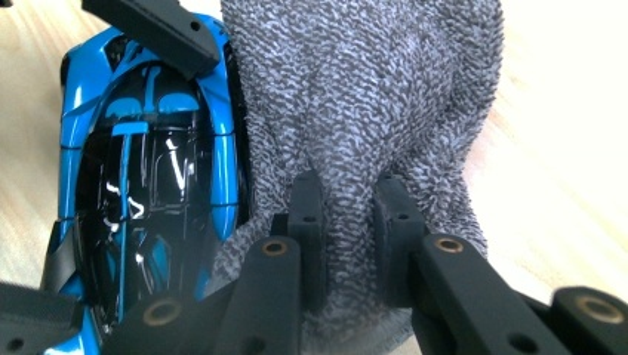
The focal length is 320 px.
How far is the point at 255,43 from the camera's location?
92mm

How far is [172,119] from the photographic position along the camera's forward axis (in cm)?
10.8

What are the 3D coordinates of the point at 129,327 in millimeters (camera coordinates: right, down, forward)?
(-29, 24, 51)

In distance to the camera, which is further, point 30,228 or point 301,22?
point 30,228

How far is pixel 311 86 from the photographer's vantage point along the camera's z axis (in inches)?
3.40

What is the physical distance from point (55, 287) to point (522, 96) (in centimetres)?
18.4

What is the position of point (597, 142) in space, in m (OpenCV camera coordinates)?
(0.116, -0.014, 0.130)

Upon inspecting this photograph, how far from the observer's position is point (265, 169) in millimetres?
97

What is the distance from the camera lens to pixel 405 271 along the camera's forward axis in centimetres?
7.2

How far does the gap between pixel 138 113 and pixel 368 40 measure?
0.267 ft

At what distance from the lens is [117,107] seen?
0.11 meters

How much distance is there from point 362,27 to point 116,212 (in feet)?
0.29

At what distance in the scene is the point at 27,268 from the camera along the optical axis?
0.417ft

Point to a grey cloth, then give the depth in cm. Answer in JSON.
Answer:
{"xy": [371, 95], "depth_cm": 8.0}

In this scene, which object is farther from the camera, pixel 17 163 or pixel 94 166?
pixel 17 163

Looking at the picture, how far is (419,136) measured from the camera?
3.46 inches

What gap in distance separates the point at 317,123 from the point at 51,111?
0.13m

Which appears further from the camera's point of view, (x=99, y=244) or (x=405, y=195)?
(x=99, y=244)
